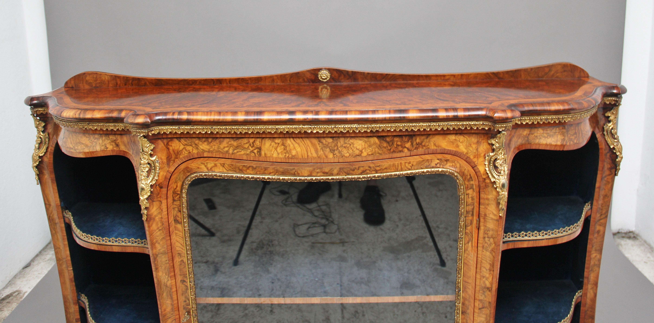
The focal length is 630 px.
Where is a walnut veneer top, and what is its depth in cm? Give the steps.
Position in the image: (328, 99)
Opposite edges: (25, 99), (625, 90)
Size in the image = √((625 - 25)² + (99 - 90)²) = 600 px
Real size ≈ 155.6 cm
Depth = focal length × real size / size in the image = 630 × 155.6 / 600 = 163.4 cm
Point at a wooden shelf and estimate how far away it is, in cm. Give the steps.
Position in the image: (543, 220)
Opposite edges: (504, 229), (590, 210)
Size in the image = √((590 - 504)² + (229 - 210)²) = 88 px
Real size ≈ 23.5 cm
Depth = focal length × real size / size in the image = 630 × 23.5 / 88 = 168.2 cm
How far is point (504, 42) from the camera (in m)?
2.16
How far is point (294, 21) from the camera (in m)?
2.13
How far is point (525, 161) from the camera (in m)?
1.95
